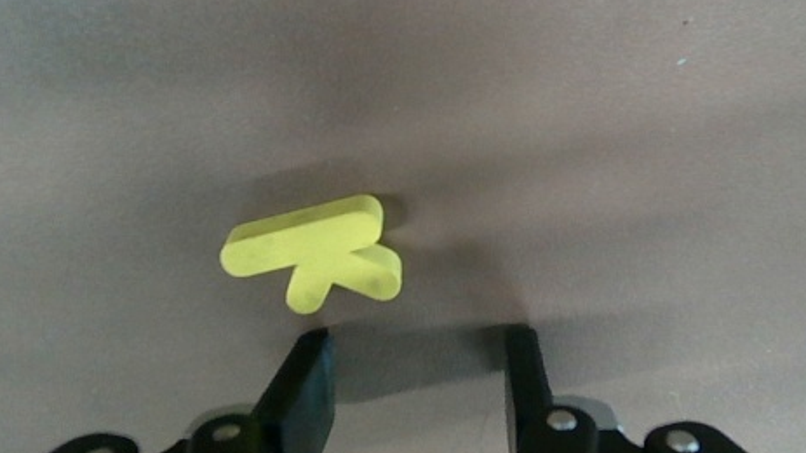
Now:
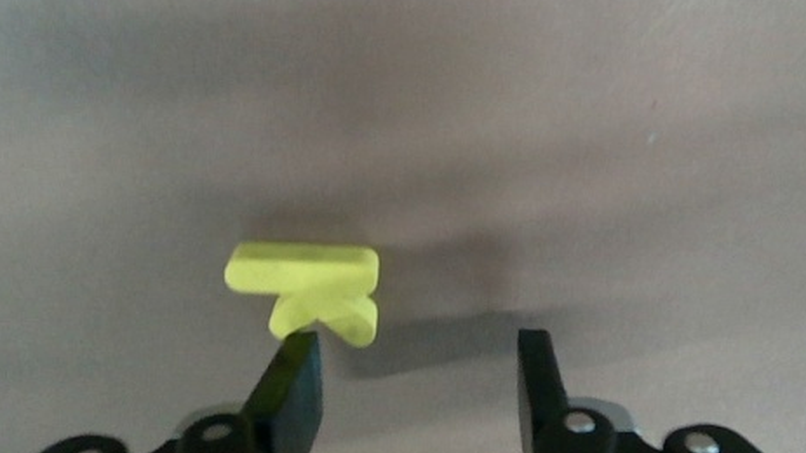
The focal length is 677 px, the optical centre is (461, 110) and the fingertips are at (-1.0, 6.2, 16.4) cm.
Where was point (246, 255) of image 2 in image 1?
[242, 235]
